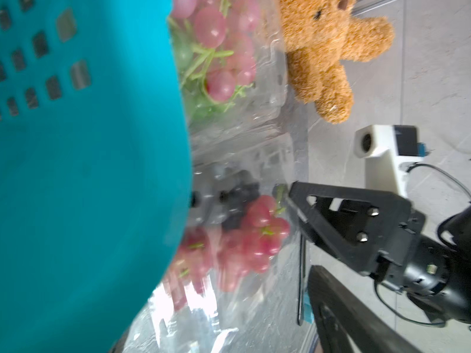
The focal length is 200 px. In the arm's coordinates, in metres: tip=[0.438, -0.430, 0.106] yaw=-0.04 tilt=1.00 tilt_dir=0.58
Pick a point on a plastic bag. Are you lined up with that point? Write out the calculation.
Plastic bag: at (222, 33)
Spot straight below the gripper: (134, 245)
Gap right in the image ≈ 0.006 m
Gap up in the image ≈ 0.121 m
Image right, in the arm's axes = (cos(yaw), sin(yaw)) = (cos(-0.04), sin(-0.04)) = (0.999, -0.040)
Image up, in the arm's axes = (-sin(yaw), cos(yaw)) = (0.040, 0.999)
Move = gap right × image right + gap up × image up = 0.006 × (0.999, -0.040) + 0.121 × (0.040, 0.999) = (0.011, 0.121) m
Target = tip + move = (0.438, -0.430) + (0.011, 0.121) = (0.449, -0.309) m
Length of the move = √(0.011² + 0.121²) = 0.121 m
Lined up (within 0.02 m)? 0.121 ≥ 0.02, so no
